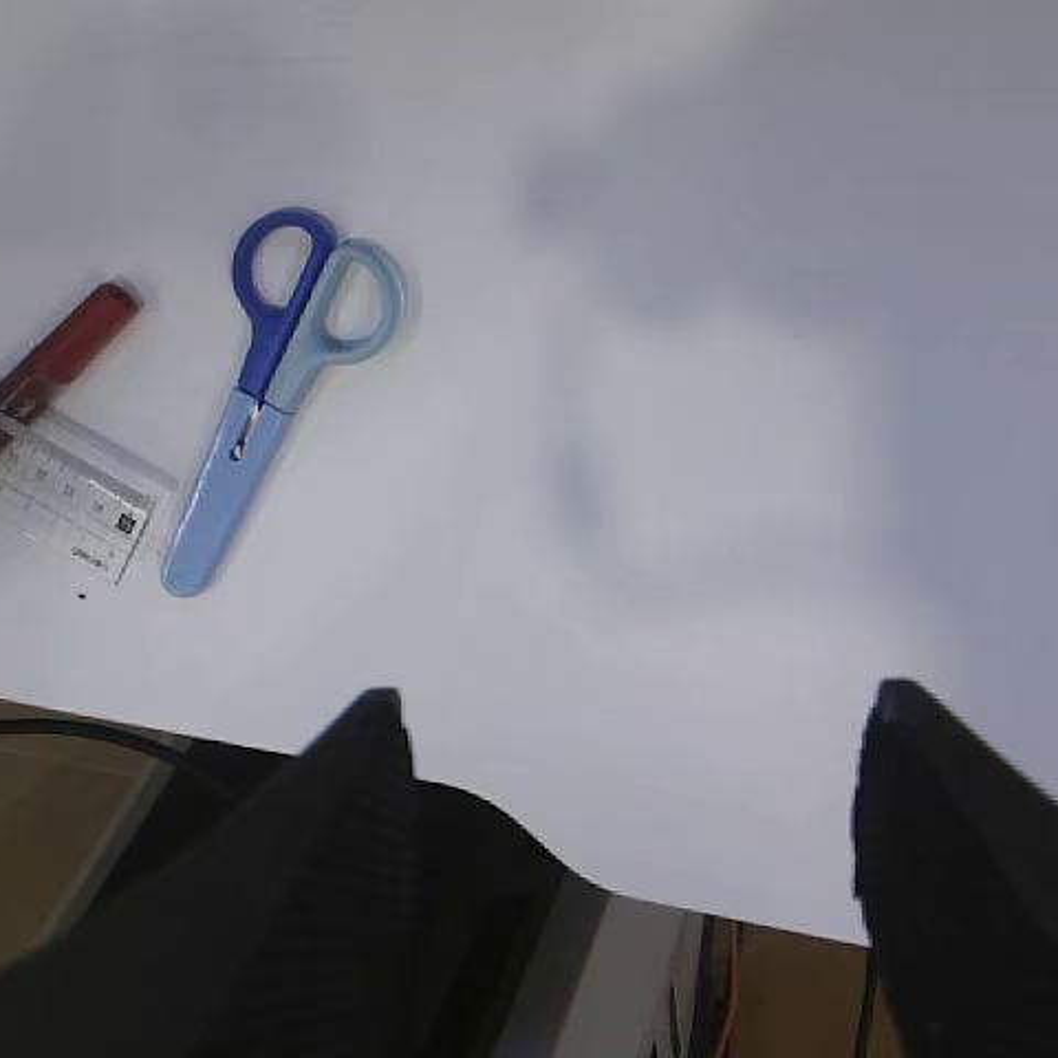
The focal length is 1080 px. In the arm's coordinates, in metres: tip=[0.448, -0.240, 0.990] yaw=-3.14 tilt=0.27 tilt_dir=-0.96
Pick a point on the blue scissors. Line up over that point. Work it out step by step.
Blue scissors: pixel (289, 351)
Where the gripper would land: (719, 436)
Offset right in the image ≈ -0.126 m
Offset up in the image ≈ 0.023 m
Image right, in the arm's axes = (cos(yaw), sin(yaw)) = (cos(-3.14), sin(-3.14)) = (-1.000, -0.002)
Image up, in the arm's axes = (-sin(yaw), cos(yaw)) = (0.002, -1.000)
Move = offset right · image right + offset up · image up = -0.126 · (-1.000, -0.002) + 0.023 · (0.002, -1.000) = (0.126, -0.023) m
Goal = tip + move = (0.448, -0.240) + (0.126, -0.023) = (0.574, -0.263) m
Length of the move = √(0.126² + (-0.023)²) = 0.128 m
Already lined up (within 0.02 m)? 0.128 ≥ 0.02, so no
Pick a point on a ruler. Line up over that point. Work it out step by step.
Ruler: pixel (58, 483)
Where the gripper would land: (719, 436)
Offset right in the image ≈ -0.206 m
Offset up in the image ≈ -0.020 m
Image right, in the arm's axes = (cos(yaw), sin(yaw)) = (cos(-3.14), sin(-3.14)) = (-1.000, -0.002)
Image up, in the arm's axes = (-sin(yaw), cos(yaw)) = (0.002, -1.000)
Move = offset right · image right + offset up · image up = -0.206 · (-1.000, -0.002) + (-0.020) · (0.002, -1.000) = (0.206, 0.020) m
Goal = tip + move = (0.448, -0.240) + (0.206, 0.020) = (0.654, -0.220) m
Length of the move = √(0.206² + 0.020²) = 0.207 m
Already lined up (within 0.02 m)? 0.207 ≥ 0.02, so no
